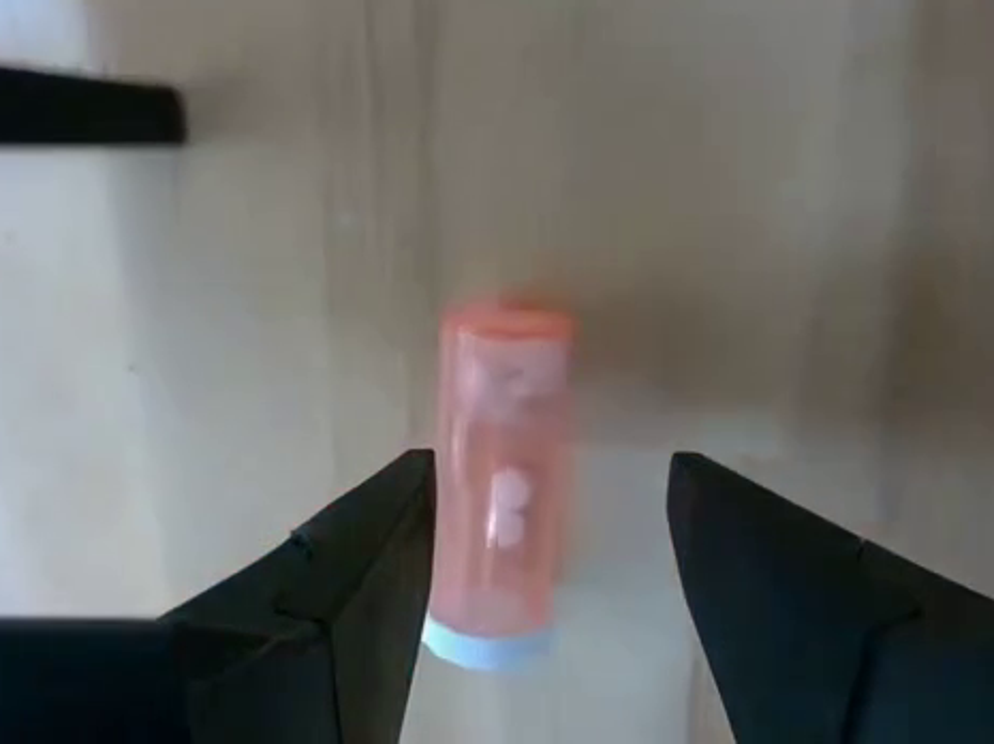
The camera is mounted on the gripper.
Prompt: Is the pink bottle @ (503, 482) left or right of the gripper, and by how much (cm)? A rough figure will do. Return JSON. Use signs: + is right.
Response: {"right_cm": -1}

